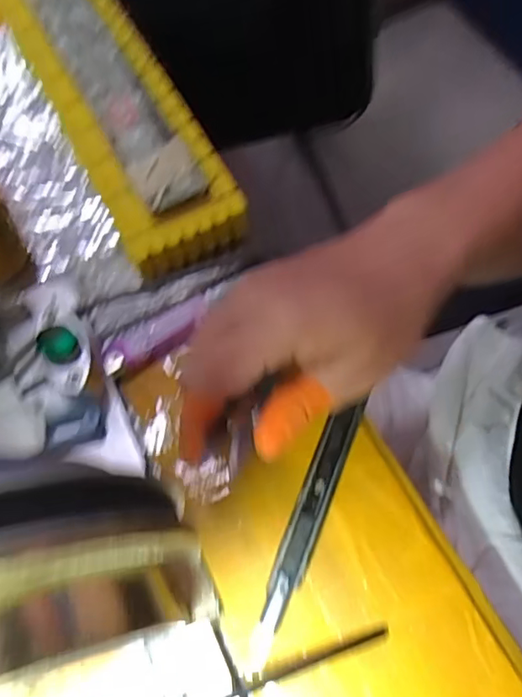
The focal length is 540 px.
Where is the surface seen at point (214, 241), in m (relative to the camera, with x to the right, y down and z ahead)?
(-0.032, -0.064, 0.385)

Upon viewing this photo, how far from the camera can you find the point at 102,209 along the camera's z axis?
41.6cm

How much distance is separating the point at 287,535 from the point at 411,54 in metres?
1.221

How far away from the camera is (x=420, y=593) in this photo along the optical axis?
263mm

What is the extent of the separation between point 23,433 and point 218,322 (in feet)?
0.423

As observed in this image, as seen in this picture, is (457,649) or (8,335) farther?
(8,335)

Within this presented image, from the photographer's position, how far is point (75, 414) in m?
0.310

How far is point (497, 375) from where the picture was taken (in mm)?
446

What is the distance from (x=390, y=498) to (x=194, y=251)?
20.6cm

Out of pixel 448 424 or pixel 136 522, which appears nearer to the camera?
pixel 136 522

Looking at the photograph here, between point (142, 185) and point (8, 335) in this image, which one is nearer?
point (8, 335)

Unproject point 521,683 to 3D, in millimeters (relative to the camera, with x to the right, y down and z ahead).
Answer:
(128, 165, 240)

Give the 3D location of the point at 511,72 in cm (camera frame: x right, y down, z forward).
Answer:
(54.5, -56.9, 136.3)

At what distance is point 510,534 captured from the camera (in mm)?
336

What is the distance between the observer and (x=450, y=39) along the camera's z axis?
127.3 cm

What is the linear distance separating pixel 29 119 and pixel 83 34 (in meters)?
0.074

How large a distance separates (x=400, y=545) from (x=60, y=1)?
467mm

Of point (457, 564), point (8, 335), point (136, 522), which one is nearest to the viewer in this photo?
point (136, 522)

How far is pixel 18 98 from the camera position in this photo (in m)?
0.486

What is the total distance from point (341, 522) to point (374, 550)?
0.074ft

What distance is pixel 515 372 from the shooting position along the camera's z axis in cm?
44.6

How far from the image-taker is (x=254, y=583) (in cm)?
26.8

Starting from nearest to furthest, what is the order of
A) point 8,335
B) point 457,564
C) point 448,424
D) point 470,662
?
point 470,662 < point 457,564 < point 8,335 < point 448,424
